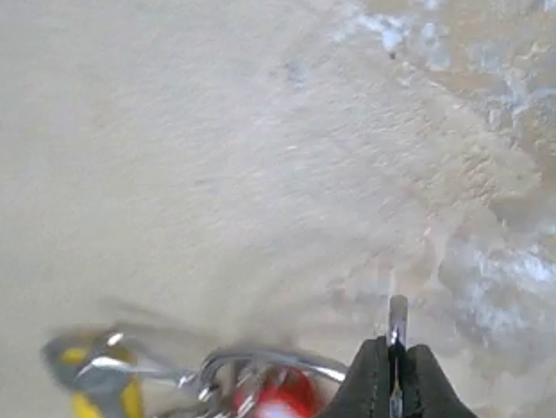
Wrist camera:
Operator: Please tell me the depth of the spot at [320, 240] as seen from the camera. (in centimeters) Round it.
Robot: 18
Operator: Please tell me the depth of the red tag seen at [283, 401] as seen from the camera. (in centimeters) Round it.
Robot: 20
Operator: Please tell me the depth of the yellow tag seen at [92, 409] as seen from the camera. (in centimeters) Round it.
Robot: 23
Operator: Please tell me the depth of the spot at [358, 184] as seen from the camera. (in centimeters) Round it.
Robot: 17
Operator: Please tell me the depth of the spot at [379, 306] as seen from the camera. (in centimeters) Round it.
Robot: 18
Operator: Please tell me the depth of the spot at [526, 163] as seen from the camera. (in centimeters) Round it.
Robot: 15
